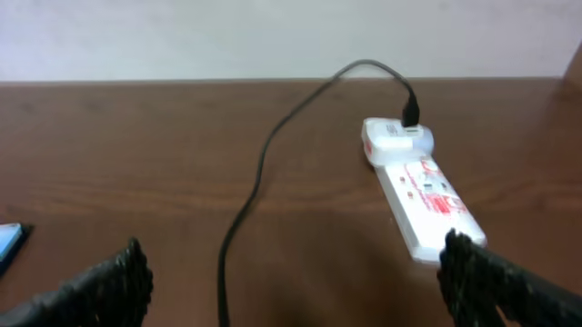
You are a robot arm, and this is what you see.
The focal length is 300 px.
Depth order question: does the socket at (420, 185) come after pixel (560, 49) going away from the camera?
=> no
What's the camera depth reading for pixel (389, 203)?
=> It's about 30.7 cm away.
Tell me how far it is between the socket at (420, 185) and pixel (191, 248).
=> Around 22.9 cm.
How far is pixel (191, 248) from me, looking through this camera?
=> Estimated at 26.9 cm.
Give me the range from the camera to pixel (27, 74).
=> Close to 56.6 cm.
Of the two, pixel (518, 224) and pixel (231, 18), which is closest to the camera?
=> Going with pixel (518, 224).
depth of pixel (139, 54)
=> Maybe 54.6 cm.
